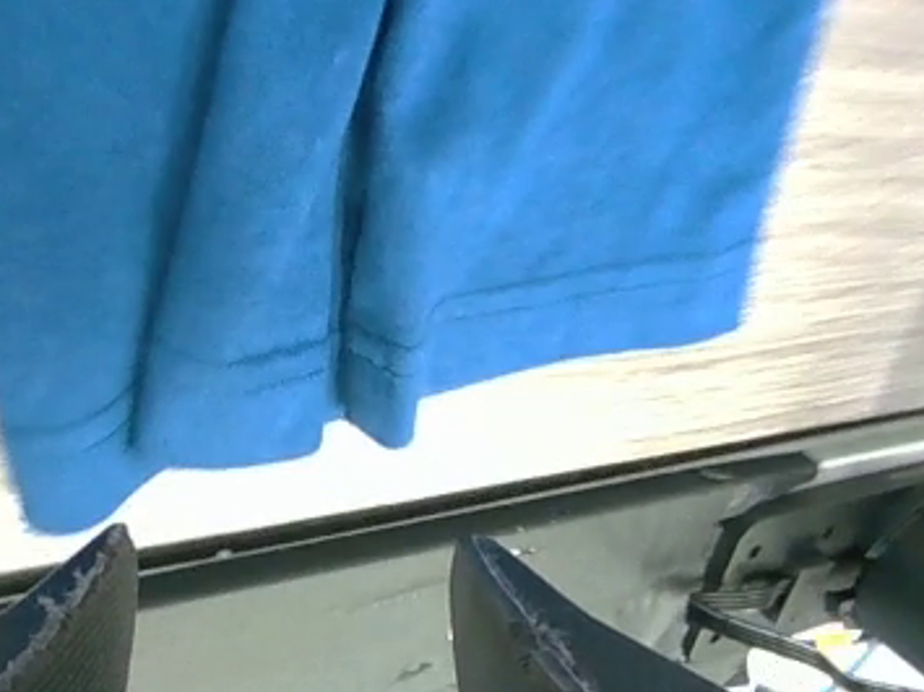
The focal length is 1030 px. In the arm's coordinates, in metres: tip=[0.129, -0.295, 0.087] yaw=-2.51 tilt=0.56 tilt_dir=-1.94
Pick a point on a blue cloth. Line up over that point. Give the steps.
Blue cloth: at (334, 113)
Where the gripper would land: (127, 344)
Offset right in the picture ~ 0.040 m
Offset up in the picture ~ 0.043 m
Picture right, in the arm's axes = (cos(yaw), sin(yaw)) = (cos(-2.51), sin(-2.51)) = (-0.807, -0.590)
Picture up, in the arm's axes = (-sin(yaw), cos(yaw)) = (0.590, -0.807)
Move = offset right * picture right + offset up * picture up = 0.040 * (-0.807, -0.590) + 0.043 * (0.590, -0.807) = (-0.007, -0.058) m
Goal = tip + move = (0.129, -0.295) + (-0.007, -0.058) = (0.122, -0.353) m
Length of the move = sqrt((-0.007)**2 + (-0.058)**2) = 0.058 m
Lined up before moving (within 0.02 m)? 0.058 >= 0.02, so no
